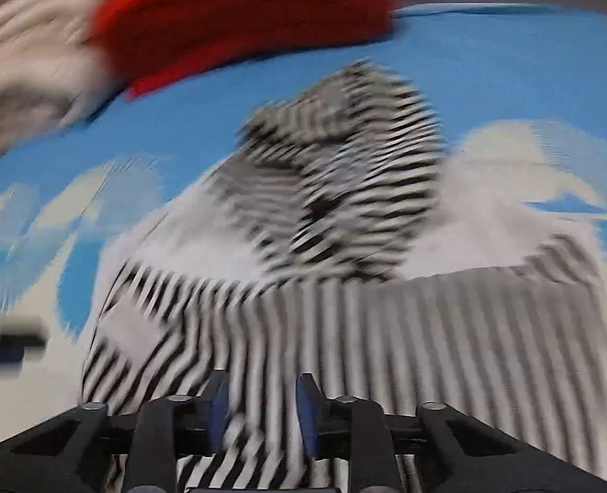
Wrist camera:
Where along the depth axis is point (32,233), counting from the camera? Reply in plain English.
The camera is 512 millimeters from point (32,233).
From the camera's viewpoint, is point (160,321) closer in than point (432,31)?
Yep.
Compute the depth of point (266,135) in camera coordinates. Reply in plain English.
It's roughly 434 millimeters from the lens.
